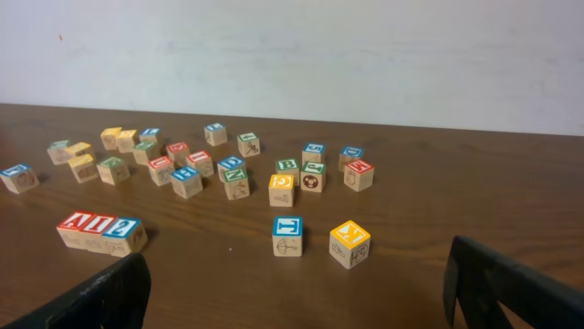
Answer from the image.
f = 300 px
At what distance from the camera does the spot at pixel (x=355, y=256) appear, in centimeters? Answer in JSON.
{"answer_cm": 29.3}
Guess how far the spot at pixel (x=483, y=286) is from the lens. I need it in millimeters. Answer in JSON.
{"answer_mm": 74}
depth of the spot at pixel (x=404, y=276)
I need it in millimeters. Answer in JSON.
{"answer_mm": 288}
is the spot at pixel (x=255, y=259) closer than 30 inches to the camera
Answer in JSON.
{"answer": true}
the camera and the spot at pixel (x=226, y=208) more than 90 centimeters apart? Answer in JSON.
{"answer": false}
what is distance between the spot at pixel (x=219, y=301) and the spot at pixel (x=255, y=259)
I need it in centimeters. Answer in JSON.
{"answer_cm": 5.6}
